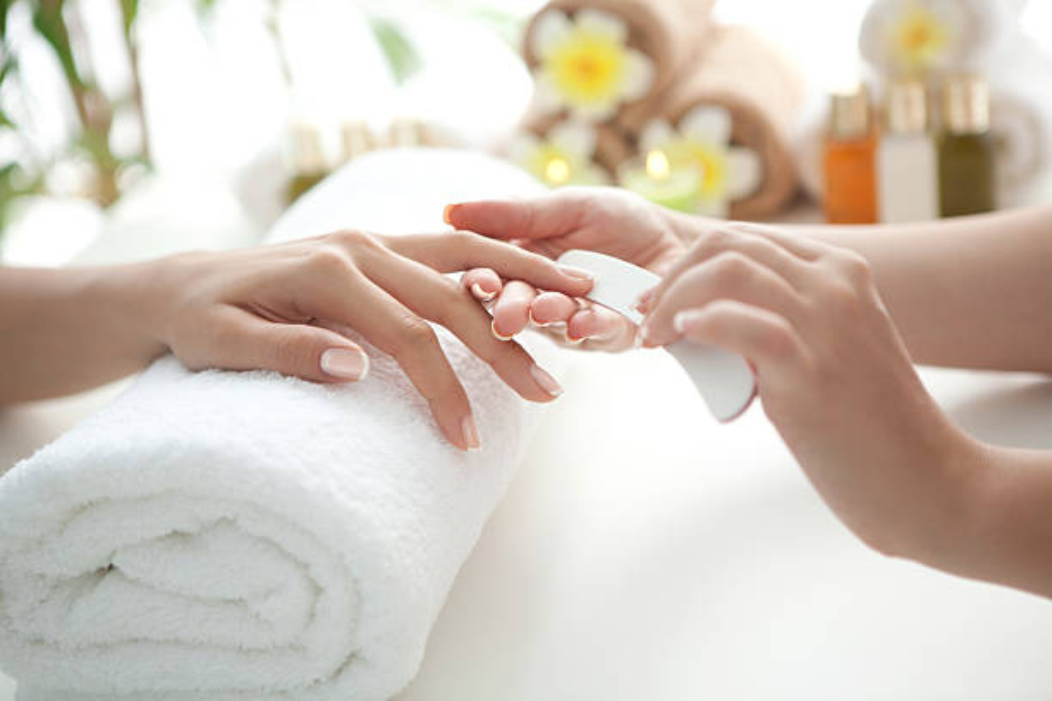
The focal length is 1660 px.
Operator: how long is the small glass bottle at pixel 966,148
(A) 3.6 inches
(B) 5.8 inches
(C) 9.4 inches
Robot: (A) 3.6 inches
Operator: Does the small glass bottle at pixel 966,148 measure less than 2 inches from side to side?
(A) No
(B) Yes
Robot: (B) Yes
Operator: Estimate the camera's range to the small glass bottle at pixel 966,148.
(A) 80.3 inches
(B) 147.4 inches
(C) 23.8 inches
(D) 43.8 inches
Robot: (D) 43.8 inches
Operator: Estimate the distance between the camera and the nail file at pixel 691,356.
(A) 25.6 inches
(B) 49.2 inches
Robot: (A) 25.6 inches
